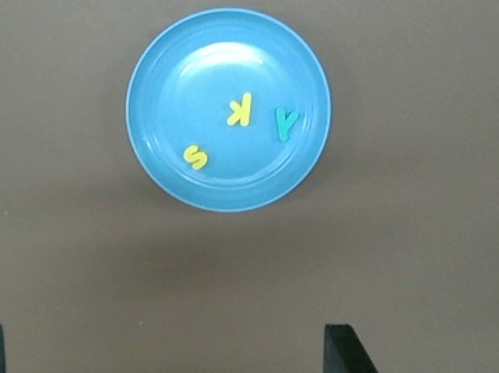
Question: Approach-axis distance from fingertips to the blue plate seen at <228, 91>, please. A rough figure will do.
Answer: Approximately 38 centimeters.

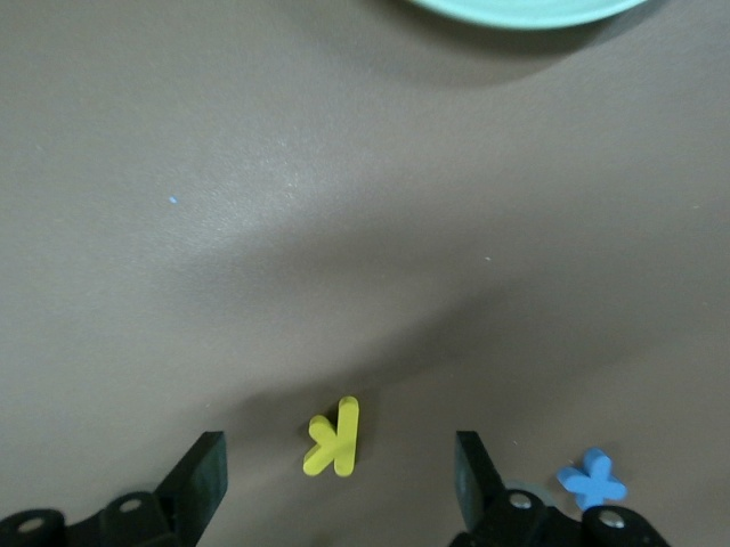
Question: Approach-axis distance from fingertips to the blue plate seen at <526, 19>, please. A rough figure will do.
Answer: Approximately 2 centimeters.

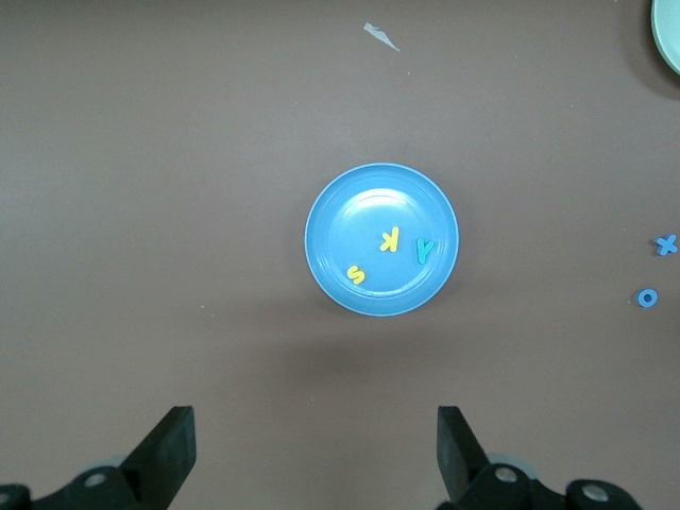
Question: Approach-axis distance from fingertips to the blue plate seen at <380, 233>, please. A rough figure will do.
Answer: Approximately 39 centimeters.

